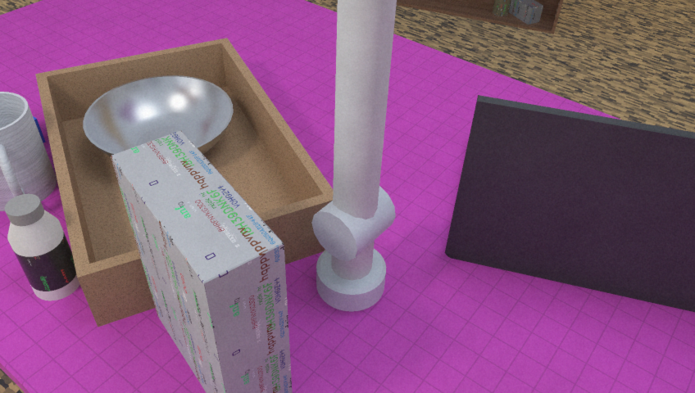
Q1. Please report the distance between the lens and the bottle seen at [41, 248].
(a) 0.326 m
(b) 0.972 m
(c) 0.563 m
A1. c

Q2. Please report the distance between the lens and the laptop seen at [579, 201].
(a) 0.307 m
(b) 1.009 m
(c) 1.828 m
(d) 0.557 m
A2. d

Q3. Please report the distance between the lens and the surface at [608, 251].
(a) 0.594 m
(b) 0.287 m
(c) 0.139 m
A3. a

